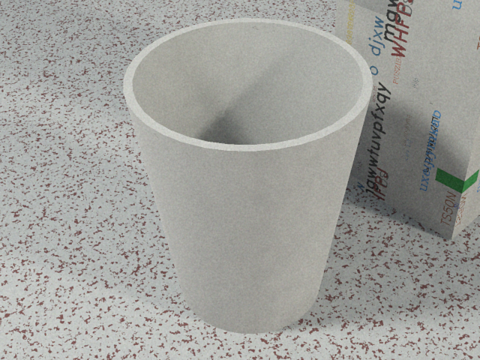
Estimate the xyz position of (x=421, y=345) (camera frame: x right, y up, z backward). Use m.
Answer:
(0.067, -0.061, -0.276)

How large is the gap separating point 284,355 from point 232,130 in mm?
88

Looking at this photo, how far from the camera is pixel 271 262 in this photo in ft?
0.820

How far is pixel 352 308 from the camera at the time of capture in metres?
0.290

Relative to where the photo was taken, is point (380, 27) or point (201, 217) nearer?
point (201, 217)

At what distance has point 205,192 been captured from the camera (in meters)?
0.227

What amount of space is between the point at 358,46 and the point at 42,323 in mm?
167

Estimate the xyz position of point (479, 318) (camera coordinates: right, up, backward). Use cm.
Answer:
(9.2, -5.3, -28.5)

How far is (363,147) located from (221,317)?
0.104 meters

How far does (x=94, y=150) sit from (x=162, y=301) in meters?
0.108

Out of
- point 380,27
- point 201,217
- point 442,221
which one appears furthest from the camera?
point 442,221

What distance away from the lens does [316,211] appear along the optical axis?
24.2 centimetres

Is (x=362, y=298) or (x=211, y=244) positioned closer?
(x=211, y=244)

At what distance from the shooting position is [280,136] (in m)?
0.293

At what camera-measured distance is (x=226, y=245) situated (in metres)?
0.244

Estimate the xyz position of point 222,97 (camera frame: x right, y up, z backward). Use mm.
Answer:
(-7, 32, -285)

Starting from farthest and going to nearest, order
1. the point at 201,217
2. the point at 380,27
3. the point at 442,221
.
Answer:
the point at 442,221, the point at 380,27, the point at 201,217

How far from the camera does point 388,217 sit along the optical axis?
0.330 meters

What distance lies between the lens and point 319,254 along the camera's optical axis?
265 millimetres

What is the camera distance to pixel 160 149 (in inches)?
8.85

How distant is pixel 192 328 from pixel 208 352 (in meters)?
0.013

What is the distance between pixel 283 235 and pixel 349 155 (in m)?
0.033
